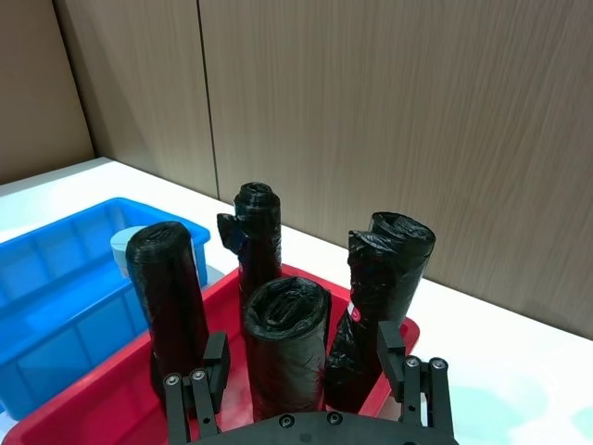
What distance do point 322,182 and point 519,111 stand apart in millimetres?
244

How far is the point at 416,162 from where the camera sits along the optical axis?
1.354 feet

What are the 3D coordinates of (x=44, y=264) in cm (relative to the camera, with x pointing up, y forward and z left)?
(-4.9, 42.8, 29.7)

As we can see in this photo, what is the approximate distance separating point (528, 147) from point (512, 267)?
0.437ft

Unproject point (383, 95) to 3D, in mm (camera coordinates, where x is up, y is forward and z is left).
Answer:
(141, 404, -98)

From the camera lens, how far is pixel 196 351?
10.52 inches

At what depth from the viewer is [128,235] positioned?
384 mm

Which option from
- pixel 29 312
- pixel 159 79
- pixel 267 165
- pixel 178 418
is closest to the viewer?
pixel 178 418

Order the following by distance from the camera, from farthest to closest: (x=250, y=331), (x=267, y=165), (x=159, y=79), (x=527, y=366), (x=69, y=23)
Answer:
1. (x=69, y=23)
2. (x=159, y=79)
3. (x=267, y=165)
4. (x=527, y=366)
5. (x=250, y=331)

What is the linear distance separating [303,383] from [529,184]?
1.000 feet

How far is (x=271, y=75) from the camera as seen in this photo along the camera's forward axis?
481 millimetres

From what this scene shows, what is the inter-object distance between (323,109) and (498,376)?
34.5cm

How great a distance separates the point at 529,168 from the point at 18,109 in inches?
33.62

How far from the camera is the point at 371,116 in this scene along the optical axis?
42.3 centimetres

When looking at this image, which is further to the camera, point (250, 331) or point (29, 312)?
point (29, 312)

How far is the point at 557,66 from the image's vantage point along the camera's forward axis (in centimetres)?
30.5

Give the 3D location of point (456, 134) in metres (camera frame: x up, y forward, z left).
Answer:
(0.091, 0.376, -0.167)

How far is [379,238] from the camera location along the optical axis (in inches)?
9.69

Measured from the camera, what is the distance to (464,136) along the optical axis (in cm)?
37.2

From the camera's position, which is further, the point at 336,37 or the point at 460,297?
the point at 460,297

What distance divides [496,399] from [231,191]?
1.539ft

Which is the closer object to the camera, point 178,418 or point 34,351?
point 178,418

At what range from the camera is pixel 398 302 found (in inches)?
10.04
